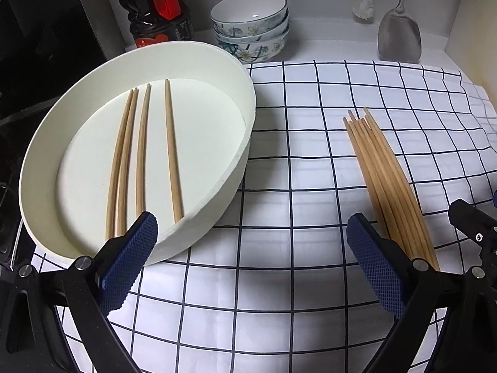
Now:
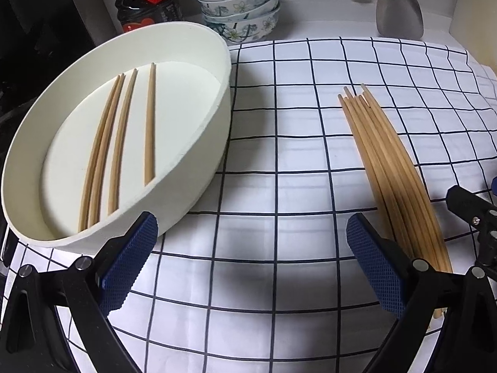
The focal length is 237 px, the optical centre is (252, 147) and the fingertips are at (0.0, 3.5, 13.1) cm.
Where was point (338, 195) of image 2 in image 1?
[344, 211]
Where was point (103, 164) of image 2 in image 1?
[126, 179]
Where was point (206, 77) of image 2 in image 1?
[221, 97]
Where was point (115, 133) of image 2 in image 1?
[135, 147]
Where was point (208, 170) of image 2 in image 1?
[233, 190]
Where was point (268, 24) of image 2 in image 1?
[278, 45]
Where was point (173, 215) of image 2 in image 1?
[199, 229]
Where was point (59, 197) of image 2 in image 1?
[78, 210]
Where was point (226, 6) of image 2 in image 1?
[240, 28]
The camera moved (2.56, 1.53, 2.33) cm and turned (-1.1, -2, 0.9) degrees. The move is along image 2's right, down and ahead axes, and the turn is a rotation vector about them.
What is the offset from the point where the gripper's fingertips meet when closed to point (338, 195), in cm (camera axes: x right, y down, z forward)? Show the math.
Same point in image 1: (344, 211)
Lens distortion: too large to triangulate
Depth by eye ≈ 18.7 cm
Right of the camera ≈ 7.2 cm
Down from the camera ≈ 4.0 cm
Offset = (right, down, depth) − fingertips = (7.2, 4.0, 18.7) − (0.0, 3.5, 13.1) = (7.2, 0.5, 5.6) cm
Would closing now pinch that exact spot? no
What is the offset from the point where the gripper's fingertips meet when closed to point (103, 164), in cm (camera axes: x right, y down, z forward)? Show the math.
Same point in image 1: (126, 179)
Lens distortion: too large to triangulate
Depth by eye ≈ 20.7 cm
Right of the camera ≈ -15.1 cm
Down from the camera ≈ 1.7 cm
Offset = (right, down, depth) − fingertips = (-15.1, 1.7, 20.7) − (0.0, 3.5, 13.1) = (-15.1, -1.8, 7.6) cm
Would closing now pinch that exact spot? no
